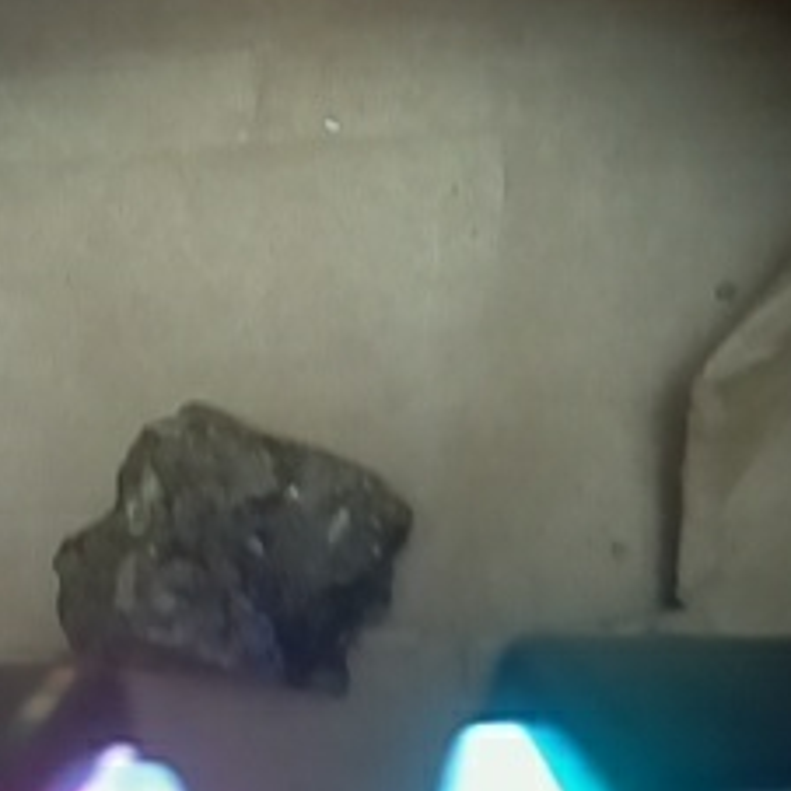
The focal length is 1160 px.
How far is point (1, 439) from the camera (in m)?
0.142
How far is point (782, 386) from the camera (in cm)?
13.6
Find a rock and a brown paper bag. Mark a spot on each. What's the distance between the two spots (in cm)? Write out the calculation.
Rock: at (229, 547), depth ≈ 14.0 cm
Brown paper bag: at (348, 180), depth ≈ 14.2 cm
Difference across the image ≈ 4.7 cm
Depth difference = 14.2 − 14.0 = 0.2 cm
Straight-line distance = √(difference across the image² + depth difference²) = √(4.7² + 0.2²) = 4.7 cm
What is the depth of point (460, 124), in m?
0.142
